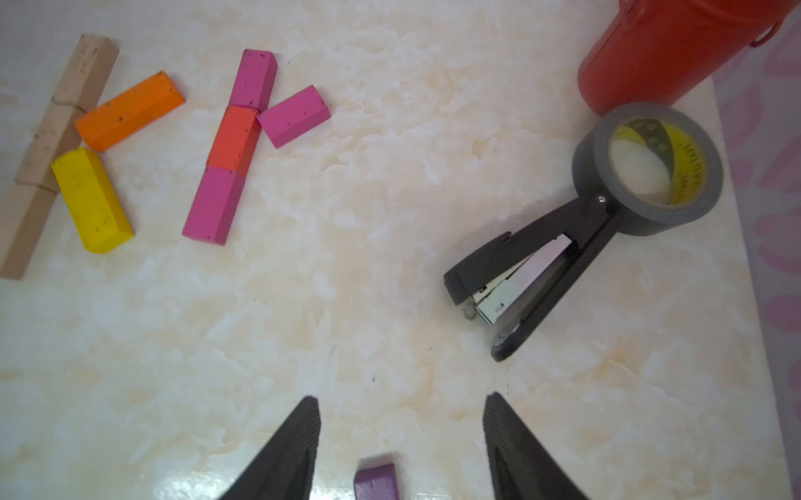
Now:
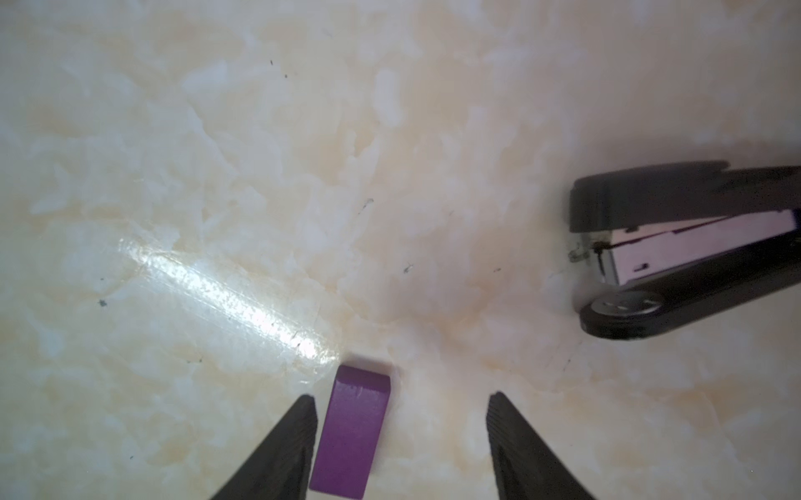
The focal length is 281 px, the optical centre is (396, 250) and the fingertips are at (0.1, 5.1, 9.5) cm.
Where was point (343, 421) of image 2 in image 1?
out of view
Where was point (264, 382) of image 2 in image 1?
out of view
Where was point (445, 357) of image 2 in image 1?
[425, 427]
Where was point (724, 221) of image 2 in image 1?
[530, 259]
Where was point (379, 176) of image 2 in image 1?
[334, 330]
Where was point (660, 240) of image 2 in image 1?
[501, 287]
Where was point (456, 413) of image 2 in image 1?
[452, 468]
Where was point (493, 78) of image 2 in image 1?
[376, 245]
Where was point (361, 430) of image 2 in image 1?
out of view
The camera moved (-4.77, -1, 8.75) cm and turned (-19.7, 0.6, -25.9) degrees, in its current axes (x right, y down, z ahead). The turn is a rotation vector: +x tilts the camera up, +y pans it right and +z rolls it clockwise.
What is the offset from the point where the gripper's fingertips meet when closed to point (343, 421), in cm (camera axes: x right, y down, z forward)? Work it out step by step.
Same point in image 1: out of view, so can't triangulate
Depth by eye ≈ 14.2 cm
Right of the camera ≈ -2.7 cm
Down from the camera ≈ 8.1 cm
From the fingertips = (right, down, depth) − fingertips = (-2.7, 8.1, 14.2) − (0.1, 5.1, 9.5) = (-2.8, 3.0, 4.7) cm
Would the fingertips close on that exact spot? no
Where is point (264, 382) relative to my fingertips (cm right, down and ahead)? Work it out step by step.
Same point in image 1: out of view, so can't triangulate
Depth by eye ≈ 15.2 cm
Right of the camera ≈ -7.2 cm
Down from the camera ≈ 6.7 cm
From the fingertips = (right, down, depth) − fingertips = (-7.2, 6.7, 15.2) − (0.1, 5.1, 9.5) = (-7.3, 1.6, 5.7) cm
Would the fingertips close on that exact spot? no
